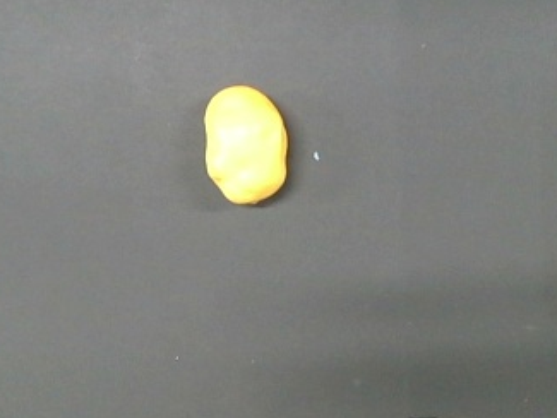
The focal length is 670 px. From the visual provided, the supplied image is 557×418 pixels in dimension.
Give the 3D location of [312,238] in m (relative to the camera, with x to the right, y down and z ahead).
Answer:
(0.029, 0.026, 0.569)

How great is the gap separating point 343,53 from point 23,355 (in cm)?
38.6

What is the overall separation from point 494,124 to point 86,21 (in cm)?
35.1

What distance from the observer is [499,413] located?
582mm

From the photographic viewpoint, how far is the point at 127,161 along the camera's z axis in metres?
0.566

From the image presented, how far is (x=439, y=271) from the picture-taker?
0.570 metres

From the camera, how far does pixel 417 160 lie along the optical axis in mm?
560

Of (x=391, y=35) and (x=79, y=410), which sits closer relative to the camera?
(x=391, y=35)

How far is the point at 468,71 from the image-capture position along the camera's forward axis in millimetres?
551

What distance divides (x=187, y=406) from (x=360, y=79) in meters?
0.322

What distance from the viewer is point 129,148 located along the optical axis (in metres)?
0.565

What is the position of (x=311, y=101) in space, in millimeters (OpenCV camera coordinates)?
(27, -89, 557)

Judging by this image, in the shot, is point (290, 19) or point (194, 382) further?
point (194, 382)

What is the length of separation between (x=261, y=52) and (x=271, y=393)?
295mm

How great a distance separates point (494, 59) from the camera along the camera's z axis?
21.63 inches

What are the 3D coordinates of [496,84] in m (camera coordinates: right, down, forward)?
(0.179, -0.102, 0.552)

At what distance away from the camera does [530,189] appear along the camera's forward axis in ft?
1.837

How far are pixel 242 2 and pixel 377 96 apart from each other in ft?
0.448

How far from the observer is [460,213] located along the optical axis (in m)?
0.564

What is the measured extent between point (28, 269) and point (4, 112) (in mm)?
139
